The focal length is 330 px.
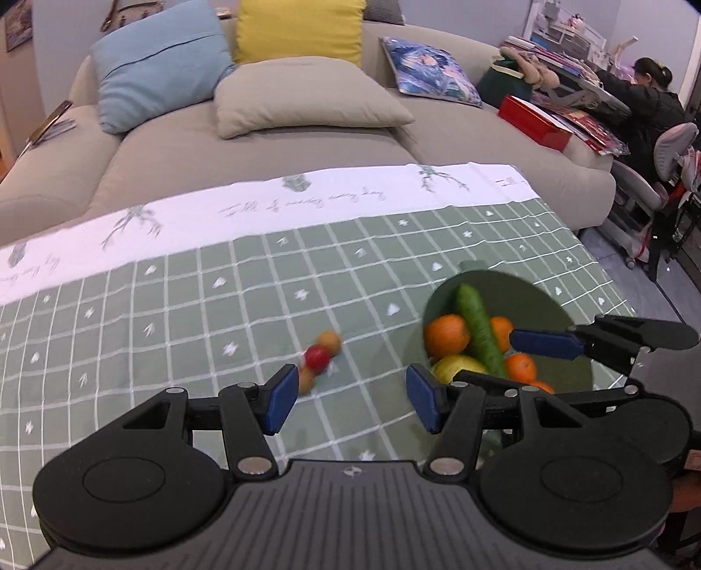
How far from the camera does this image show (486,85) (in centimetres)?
106.2

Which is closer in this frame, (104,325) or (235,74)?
(104,325)

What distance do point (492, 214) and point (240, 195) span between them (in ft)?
1.47

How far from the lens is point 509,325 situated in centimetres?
34.3

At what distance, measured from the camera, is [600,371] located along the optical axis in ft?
1.16

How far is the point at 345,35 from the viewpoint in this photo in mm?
839

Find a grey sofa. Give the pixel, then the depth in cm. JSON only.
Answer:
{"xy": [262, 145], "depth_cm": 60.5}

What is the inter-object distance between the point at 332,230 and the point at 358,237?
0.127 ft

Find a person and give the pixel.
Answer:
[648, 96]

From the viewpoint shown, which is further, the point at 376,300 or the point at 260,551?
the point at 376,300

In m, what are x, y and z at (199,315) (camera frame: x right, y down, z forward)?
(-0.175, 0.025, 0.347)

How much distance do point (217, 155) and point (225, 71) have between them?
425mm

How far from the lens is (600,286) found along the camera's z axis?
1.543 ft

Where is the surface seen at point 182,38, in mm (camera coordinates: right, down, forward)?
(-508, -761, 654)

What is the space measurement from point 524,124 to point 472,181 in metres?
0.56

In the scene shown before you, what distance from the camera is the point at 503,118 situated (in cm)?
96.8

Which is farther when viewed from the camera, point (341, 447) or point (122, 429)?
point (341, 447)

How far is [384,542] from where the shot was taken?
0.135 feet

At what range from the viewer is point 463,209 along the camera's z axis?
551 millimetres

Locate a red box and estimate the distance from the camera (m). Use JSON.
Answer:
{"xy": [534, 120], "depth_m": 0.869}

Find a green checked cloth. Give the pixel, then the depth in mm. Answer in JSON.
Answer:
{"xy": [175, 307], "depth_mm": 349}
